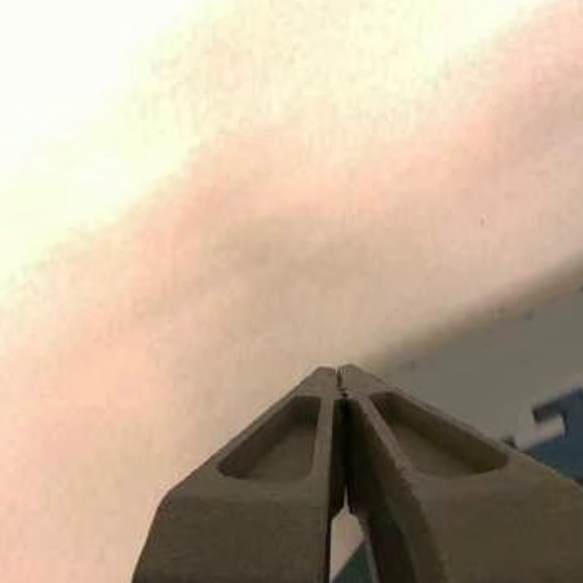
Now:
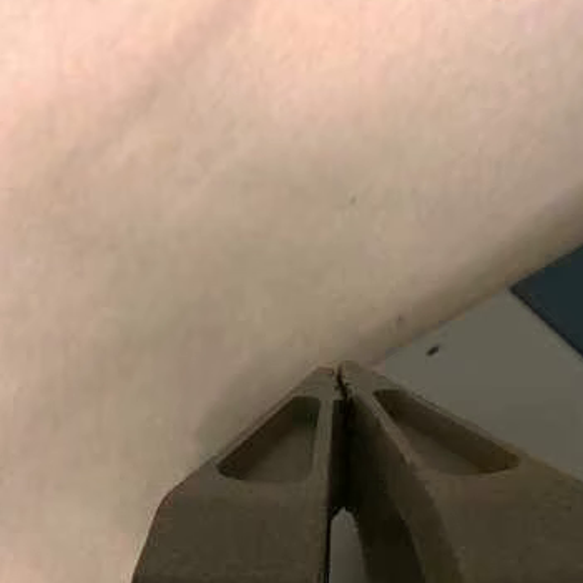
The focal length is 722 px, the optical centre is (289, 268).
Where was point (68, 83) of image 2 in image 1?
[323, 123]
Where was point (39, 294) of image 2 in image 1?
[276, 247]
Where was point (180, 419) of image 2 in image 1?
[344, 349]
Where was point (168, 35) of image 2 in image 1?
[383, 105]
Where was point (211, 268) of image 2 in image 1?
[383, 247]
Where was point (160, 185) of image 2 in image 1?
[362, 190]
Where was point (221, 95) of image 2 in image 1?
[407, 142]
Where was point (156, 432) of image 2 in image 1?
[327, 356]
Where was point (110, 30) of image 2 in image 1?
[352, 98]
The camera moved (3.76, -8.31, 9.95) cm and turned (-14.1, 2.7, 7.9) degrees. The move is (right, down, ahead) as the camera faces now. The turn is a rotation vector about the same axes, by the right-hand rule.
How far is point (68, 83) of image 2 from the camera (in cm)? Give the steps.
Same point in image 1: (323, 123)
Lens distortion: small
Corrected for the turn = (323, 123) rotated by (14.1, -2.7, -7.9) degrees = (255, -76)
Disparity in x = 255 - 68 = 187 px
Pixels from centre = 255 - 289 = -34 px
Depth = (focal length * move right - pixels from centre * move ahead) / disparity = (722 * 3.76 - (-34) * 9.95) / 187 = (2714.72 - (-338.3)) / 187 = 3053.02 / 187 = 16.3 cm
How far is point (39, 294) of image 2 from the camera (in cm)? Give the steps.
Same point in image 1: (276, 247)
Lens distortion: small
Corrected for the turn = (276, 247) rotated by (14.1, -2.7, -7.9) degrees = (225, 69)
Disparity in y = 69 - 294 = -225 px
Pixels from centre = 69 - 268 = -199 px
Depth = (focal length * move down - pixels from centre * move ahead) / disparity = (722 * (-8.31) - (-199) * 9.95) / (-225) = (-5999.82 - (-1980.05)) / (-225) = -4019.77 / (-225) = 17.9 cm
